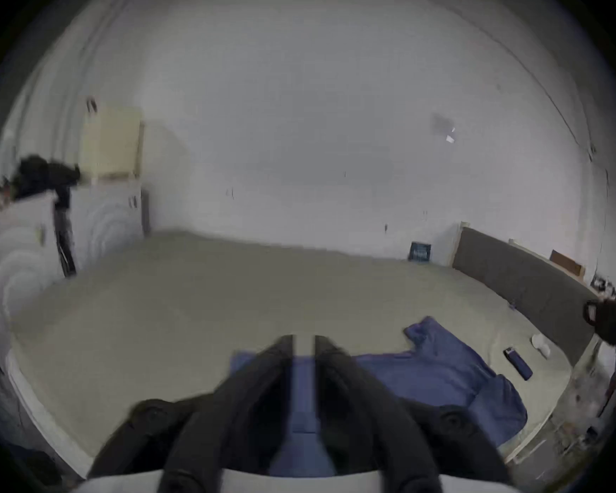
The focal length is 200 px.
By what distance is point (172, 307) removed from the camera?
43.5 centimetres

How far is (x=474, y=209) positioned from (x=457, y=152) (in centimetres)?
45.2

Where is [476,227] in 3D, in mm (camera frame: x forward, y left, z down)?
(1219, -1328, -161)

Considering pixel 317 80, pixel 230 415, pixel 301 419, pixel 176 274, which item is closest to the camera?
pixel 230 415

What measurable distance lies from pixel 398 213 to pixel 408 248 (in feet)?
0.83

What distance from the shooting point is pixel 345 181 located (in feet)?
3.68

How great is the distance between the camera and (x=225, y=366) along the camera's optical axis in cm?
31.9

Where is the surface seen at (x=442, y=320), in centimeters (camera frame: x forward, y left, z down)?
(56.9, -47.2, 25.3)

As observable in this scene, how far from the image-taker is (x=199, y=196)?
1.11 meters

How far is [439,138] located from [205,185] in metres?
1.55

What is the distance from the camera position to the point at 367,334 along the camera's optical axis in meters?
0.48

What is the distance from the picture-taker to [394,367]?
37.4cm

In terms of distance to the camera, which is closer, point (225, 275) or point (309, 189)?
point (225, 275)

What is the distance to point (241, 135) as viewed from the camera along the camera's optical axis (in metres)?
1.02

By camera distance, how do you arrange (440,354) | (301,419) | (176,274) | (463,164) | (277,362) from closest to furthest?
(277,362), (301,419), (440,354), (176,274), (463,164)

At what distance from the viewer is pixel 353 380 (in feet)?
0.21

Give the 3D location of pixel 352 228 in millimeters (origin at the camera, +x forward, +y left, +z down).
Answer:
(1201, -270, -113)

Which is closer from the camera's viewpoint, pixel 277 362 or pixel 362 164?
pixel 277 362

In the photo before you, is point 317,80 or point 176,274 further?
point 317,80

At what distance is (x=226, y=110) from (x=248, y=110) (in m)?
0.14

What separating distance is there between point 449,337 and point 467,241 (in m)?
0.94

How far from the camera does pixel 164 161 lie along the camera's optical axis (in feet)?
3.38

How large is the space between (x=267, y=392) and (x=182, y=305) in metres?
0.51
